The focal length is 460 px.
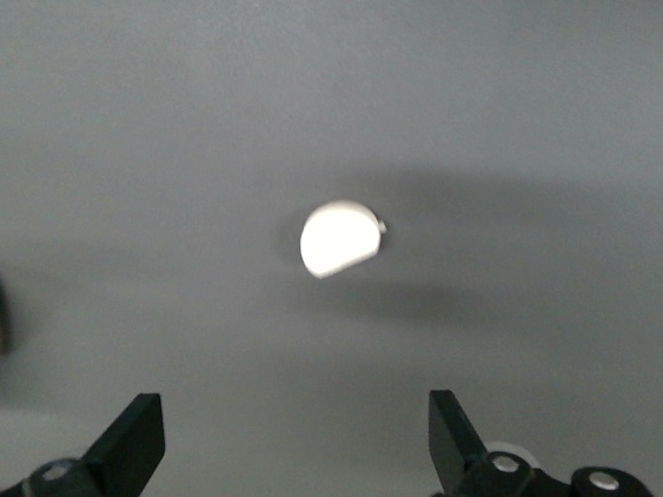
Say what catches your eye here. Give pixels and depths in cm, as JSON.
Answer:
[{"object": "bun", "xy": [339, 239], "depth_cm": 35.6}]

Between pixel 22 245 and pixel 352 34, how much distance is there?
0.331 meters

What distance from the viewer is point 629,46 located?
1.029 ft

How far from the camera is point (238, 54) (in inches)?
13.02

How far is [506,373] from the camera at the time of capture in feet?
1.347

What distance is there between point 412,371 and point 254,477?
0.208 meters

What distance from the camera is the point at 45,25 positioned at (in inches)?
13.04

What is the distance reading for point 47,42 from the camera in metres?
0.335

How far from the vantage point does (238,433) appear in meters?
0.454

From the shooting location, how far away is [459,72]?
1.070ft

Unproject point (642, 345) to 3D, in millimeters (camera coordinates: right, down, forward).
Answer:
(268, 84, 393)

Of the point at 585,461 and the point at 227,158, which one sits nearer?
the point at 227,158

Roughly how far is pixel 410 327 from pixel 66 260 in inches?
12.16

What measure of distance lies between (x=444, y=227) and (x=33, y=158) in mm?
339

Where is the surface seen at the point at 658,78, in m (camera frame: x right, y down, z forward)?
(0.229, -0.119, 0.320)

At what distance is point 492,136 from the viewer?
0.340 m

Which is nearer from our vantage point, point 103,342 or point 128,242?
point 128,242

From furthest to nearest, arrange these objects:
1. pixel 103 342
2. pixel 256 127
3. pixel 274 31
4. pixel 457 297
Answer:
pixel 103 342 > pixel 457 297 > pixel 256 127 > pixel 274 31
